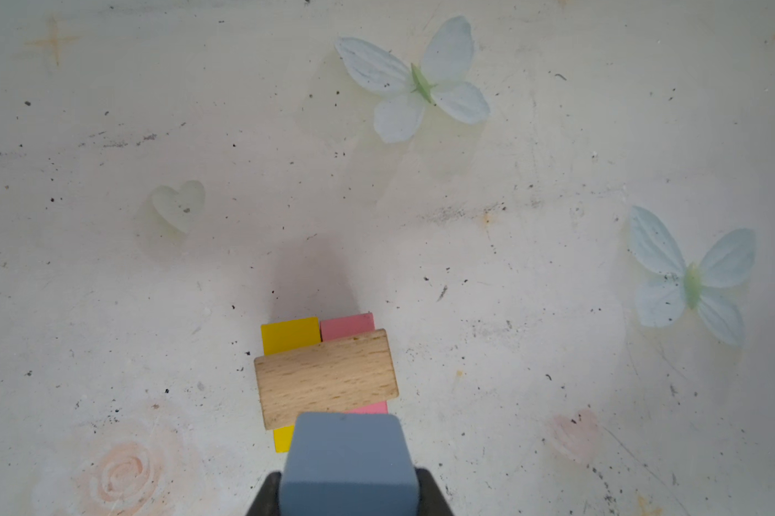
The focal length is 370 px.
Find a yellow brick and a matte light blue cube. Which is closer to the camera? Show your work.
Yellow brick: at (286, 335), depth ≈ 19.4 cm
Matte light blue cube: at (349, 478), depth ≈ 7.9 cm
Compare the depths: 7.9 < 19.4
Answer: matte light blue cube
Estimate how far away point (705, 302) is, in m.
0.27
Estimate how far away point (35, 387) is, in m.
0.22
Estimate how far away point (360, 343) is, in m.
0.16
